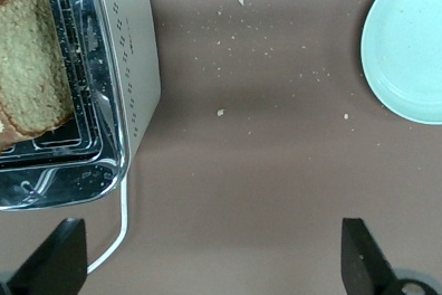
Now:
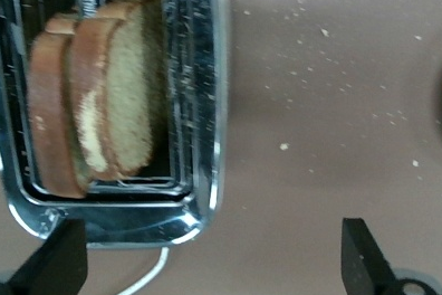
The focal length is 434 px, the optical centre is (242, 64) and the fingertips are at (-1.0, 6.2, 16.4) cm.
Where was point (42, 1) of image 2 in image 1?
out of view
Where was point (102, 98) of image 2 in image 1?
out of view
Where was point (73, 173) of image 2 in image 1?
out of view
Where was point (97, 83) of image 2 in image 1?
out of view
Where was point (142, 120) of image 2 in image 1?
[45, 88]
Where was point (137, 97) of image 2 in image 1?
[36, 68]
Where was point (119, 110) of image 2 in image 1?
[12, 78]
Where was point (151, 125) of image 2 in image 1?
[57, 94]
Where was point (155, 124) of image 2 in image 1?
[63, 93]
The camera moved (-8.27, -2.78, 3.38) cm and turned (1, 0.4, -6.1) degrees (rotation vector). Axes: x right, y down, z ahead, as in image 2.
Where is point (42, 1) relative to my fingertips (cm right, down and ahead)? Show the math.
In image 1: out of view, so can't triangulate
Estimated depth ≈ 26.8 cm
Right of the camera = (x - centre x) * depth / focal length = (42 - 242) * 26.8 / 434 = -12.4 cm
Down from the camera = (y - centre y) * depth / focal length = (1 - 64) * 26.8 / 434 = -3.9 cm
From the fingertips = (right, down, depth) - fingertips = (-12.4, -3.9, 26.8) - (-1.0, 6.2, 16.4) = (-11.4, -10.1, 10.4) cm
Between the fingers? no
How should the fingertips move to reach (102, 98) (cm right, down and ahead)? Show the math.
In image 1: out of view, so can't triangulate
Estimated depth ≈ 22.2 cm
Right of the camera = (x - centre x) * depth / focal length = (102 - 242) * 22.2 / 434 = -7.2 cm
Down from the camera = (y - centre y) * depth / focal length = (98 - 64) * 22.2 / 434 = 1.7 cm
From the fingertips = (right, down, depth) - fingertips = (-7.2, 1.7, 22.2) - (-1.0, 6.2, 16.4) = (-6.2, -4.5, 5.8) cm
Between the fingers? no
